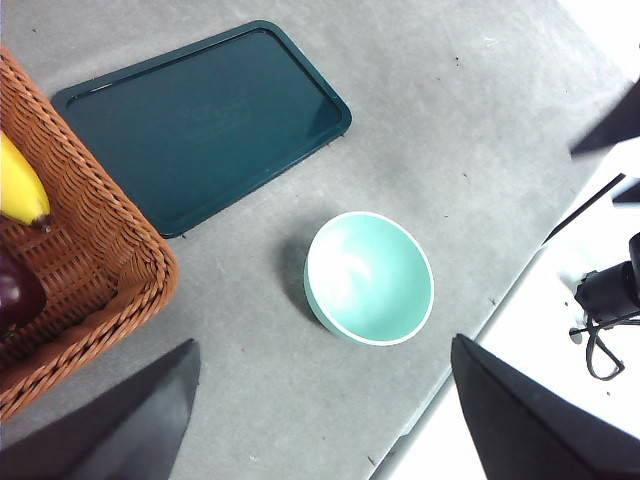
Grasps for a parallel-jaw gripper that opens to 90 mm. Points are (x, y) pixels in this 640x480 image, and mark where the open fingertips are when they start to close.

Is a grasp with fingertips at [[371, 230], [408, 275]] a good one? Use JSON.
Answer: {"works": false, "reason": "too_narrow"}

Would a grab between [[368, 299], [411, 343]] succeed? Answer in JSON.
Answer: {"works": true}

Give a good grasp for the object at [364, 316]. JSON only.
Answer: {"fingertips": [[379, 283], [430, 332]]}

